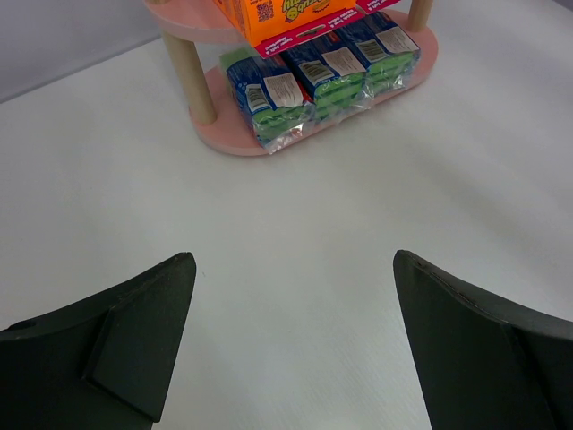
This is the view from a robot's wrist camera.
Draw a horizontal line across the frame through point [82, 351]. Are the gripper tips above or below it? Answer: above
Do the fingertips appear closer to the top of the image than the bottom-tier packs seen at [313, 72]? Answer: no
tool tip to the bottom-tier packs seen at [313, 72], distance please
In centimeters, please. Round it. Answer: 32
